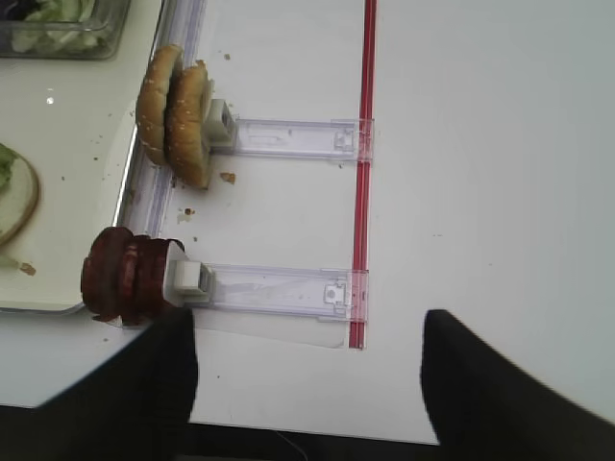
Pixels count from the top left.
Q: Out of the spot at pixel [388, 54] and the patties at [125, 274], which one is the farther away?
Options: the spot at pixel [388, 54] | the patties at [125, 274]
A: the spot at pixel [388, 54]
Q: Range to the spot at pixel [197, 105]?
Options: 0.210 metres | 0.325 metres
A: 0.325 metres
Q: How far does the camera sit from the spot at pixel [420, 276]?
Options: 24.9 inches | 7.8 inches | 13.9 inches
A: 13.9 inches
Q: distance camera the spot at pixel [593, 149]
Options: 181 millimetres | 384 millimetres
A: 384 millimetres
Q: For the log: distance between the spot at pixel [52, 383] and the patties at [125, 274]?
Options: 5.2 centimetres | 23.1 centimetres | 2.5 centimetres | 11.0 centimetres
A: 11.0 centimetres
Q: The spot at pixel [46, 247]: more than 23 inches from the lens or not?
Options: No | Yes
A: No
